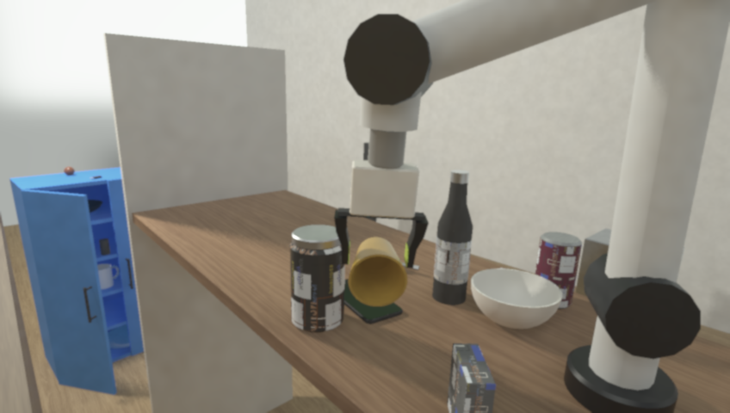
**Question:** Please report the distance between the lens and the bottle near (x=454, y=244). Use centimeters.
**Answer:** 70.4 cm

**Question:** Which object has the greater depth, the box near (x=470, y=381) or the cup near (x=377, y=274)?
**Answer:** the cup

**Question:** What depth does the camera see pixel (x=721, y=68) at (centimeters)?
**Answer:** 221.0 cm

**Question:** The jar near (x=317, y=279) is how far from the camera (centimeters)?
**Answer:** 60.9 cm

**Question:** depth check: pixel (x=610, y=405) vs pixel (x=212, y=154), which is farther
**Answer:** pixel (x=212, y=154)

**Question:** For this photo, is pixel (x=621, y=409) or pixel (x=368, y=227) closer to the camera?
**Answer:** pixel (x=621, y=409)

**Question:** Report the depth value at pixel (x=467, y=5). Use centimeters.
**Answer:** 42.2 cm

